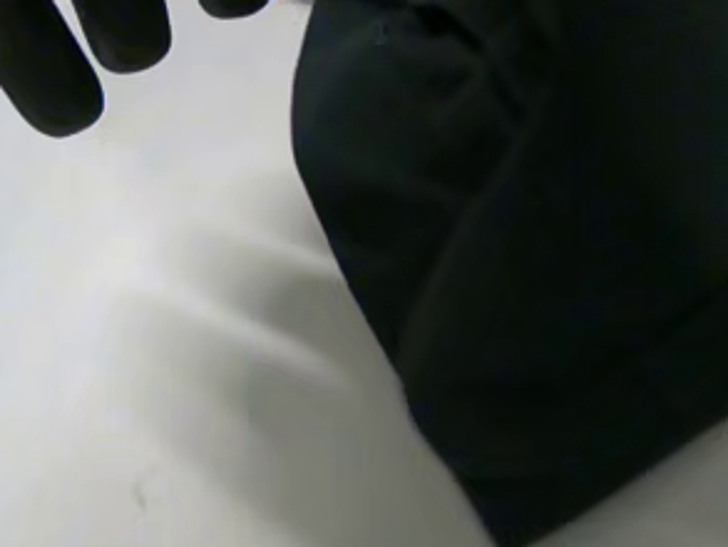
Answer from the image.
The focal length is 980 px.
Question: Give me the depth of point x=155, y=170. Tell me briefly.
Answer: Along the camera's viewing axis, point x=155, y=170 is 31.2 cm out.

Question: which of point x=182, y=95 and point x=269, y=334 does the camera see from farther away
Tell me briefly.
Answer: Of point x=182, y=95 and point x=269, y=334, the one farther from the camera is point x=182, y=95.

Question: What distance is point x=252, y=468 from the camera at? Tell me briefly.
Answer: The distance from the camera to point x=252, y=468 is 22.9 cm.

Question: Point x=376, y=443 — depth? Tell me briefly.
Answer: Measured from the camera, point x=376, y=443 is 22.2 cm away.

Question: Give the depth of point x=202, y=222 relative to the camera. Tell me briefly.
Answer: The camera sees point x=202, y=222 at a depth of 28.8 cm.

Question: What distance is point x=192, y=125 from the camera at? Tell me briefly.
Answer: From where the picture was taken, point x=192, y=125 is about 31.9 cm away.

